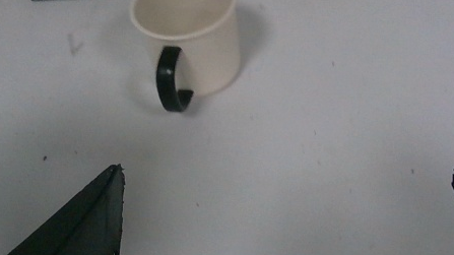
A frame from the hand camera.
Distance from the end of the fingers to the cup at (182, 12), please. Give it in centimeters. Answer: roughly 32.4 cm
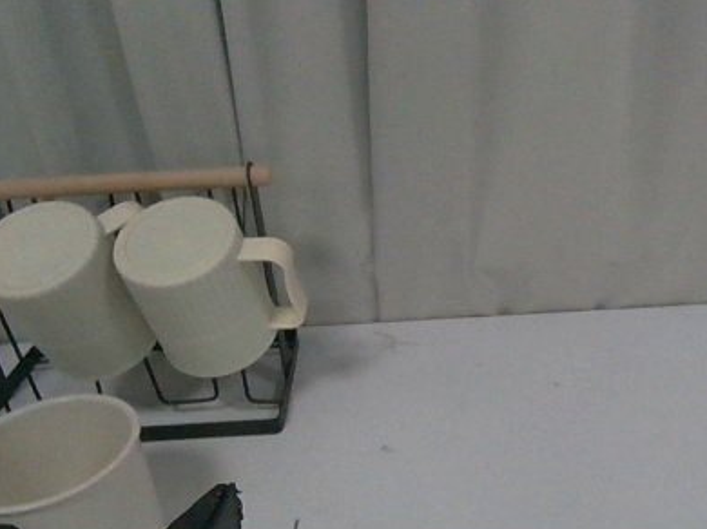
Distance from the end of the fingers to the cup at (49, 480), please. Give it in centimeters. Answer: roughly 41.5 cm
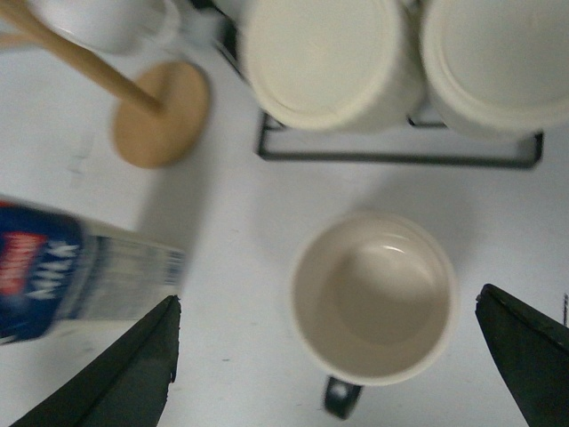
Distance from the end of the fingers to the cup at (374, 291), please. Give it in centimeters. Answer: roughly 18.9 cm
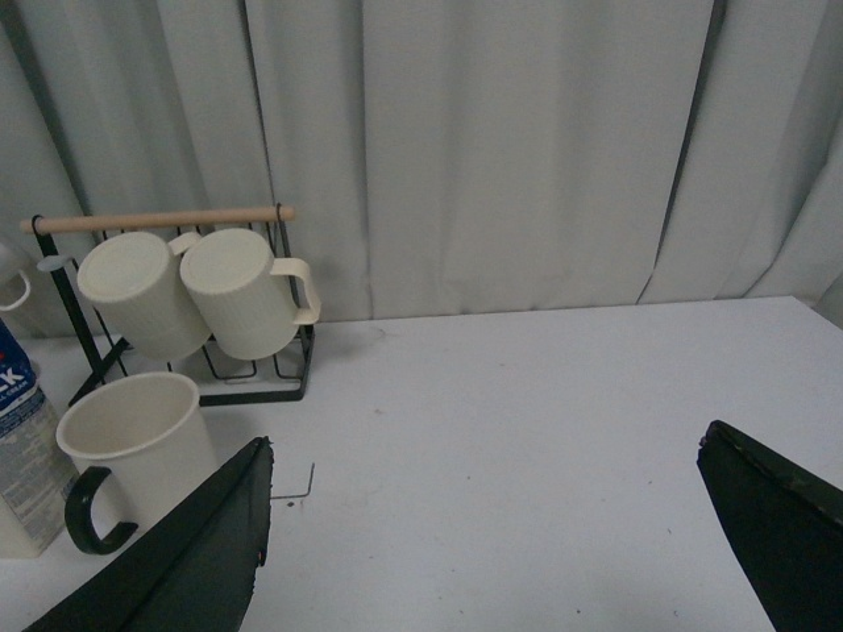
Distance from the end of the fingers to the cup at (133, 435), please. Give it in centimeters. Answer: roughly 41.5 cm
